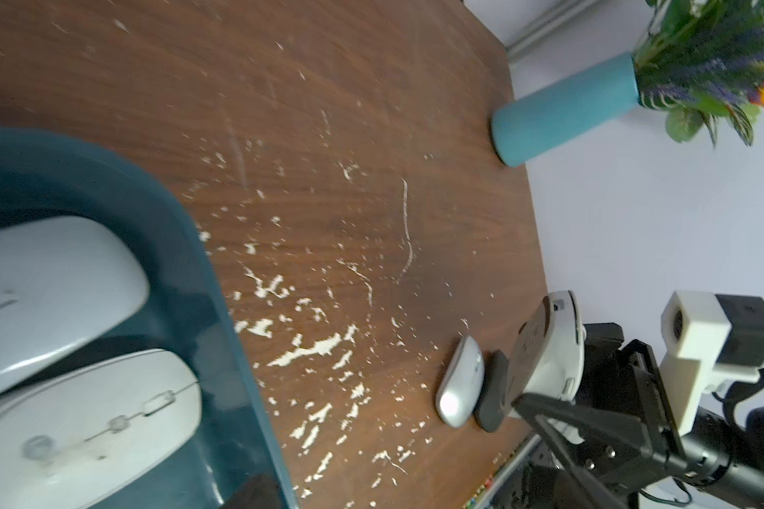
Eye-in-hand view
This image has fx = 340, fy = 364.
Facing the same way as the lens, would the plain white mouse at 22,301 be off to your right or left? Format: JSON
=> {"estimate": "left"}
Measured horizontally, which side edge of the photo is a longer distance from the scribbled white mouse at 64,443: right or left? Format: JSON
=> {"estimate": "right"}
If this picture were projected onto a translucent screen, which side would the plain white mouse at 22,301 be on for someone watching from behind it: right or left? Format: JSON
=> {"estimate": "right"}
